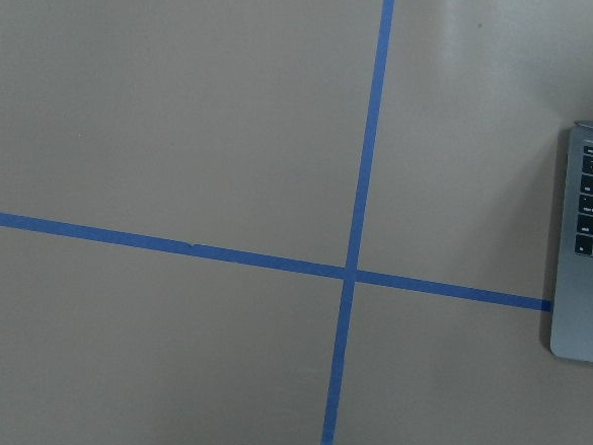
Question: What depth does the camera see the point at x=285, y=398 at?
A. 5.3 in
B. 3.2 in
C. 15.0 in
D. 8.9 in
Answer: C

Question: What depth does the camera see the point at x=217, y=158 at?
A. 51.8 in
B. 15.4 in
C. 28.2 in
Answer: B

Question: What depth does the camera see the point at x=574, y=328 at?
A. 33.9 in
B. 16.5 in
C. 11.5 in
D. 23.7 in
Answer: B

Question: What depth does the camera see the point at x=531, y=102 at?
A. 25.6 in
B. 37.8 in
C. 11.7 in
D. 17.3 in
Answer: D

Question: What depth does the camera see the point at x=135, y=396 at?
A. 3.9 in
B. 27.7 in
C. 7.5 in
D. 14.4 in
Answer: D

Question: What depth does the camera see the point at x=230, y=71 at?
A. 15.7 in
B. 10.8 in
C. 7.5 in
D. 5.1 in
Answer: A

